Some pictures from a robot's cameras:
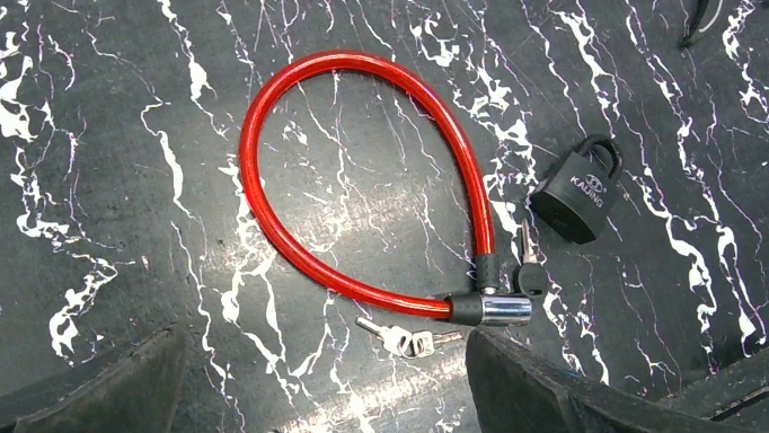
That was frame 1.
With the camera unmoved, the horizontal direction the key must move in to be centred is left.
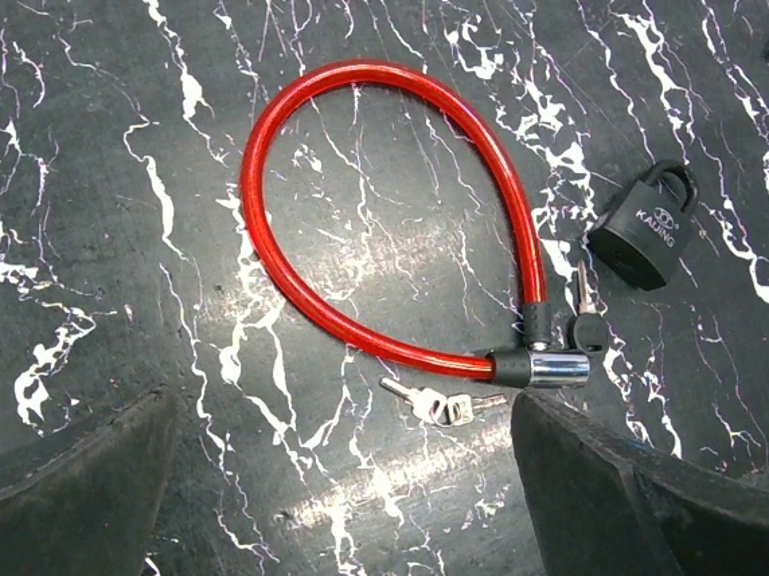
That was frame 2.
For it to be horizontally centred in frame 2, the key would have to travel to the left.
